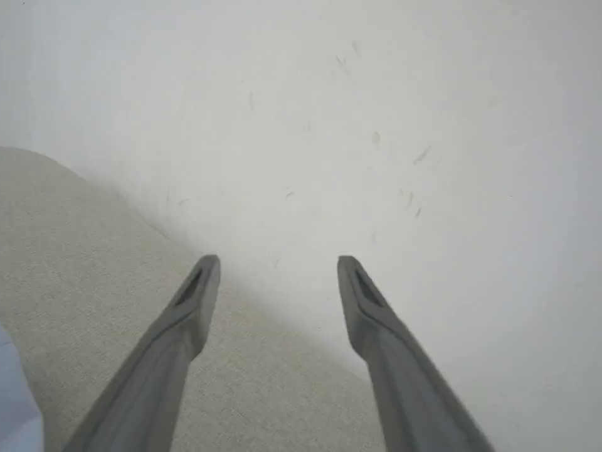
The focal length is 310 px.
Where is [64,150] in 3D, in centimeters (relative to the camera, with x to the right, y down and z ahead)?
(-58.7, -18.8, 72.0)

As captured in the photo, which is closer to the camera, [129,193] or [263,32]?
[263,32]

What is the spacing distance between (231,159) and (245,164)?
2.8cm

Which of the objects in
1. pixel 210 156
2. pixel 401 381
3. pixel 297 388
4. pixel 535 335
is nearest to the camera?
pixel 401 381

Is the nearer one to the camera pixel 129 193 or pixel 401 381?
pixel 401 381

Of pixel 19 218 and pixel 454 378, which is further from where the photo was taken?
pixel 454 378

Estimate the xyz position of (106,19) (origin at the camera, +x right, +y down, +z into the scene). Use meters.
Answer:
(-0.370, -0.393, 0.548)

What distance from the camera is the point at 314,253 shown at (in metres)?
0.511

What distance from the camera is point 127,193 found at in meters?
0.667

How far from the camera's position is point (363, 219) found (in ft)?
1.510

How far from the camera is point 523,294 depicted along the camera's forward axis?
15.87 inches

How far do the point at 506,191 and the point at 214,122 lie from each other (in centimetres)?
43.6

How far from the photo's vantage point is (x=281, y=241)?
20.86 inches

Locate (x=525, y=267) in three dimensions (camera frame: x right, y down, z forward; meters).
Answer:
(0.275, 0.051, 0.393)

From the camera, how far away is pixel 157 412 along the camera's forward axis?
60 mm

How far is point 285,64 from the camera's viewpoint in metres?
0.438

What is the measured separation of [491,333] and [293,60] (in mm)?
466

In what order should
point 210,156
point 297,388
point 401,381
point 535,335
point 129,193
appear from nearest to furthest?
point 401,381, point 297,388, point 535,335, point 210,156, point 129,193

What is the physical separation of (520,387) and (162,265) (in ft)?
1.716

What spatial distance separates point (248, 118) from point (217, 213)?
18.6 cm

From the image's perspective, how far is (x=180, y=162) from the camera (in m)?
0.573

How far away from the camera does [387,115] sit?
406 millimetres

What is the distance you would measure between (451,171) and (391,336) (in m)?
0.371
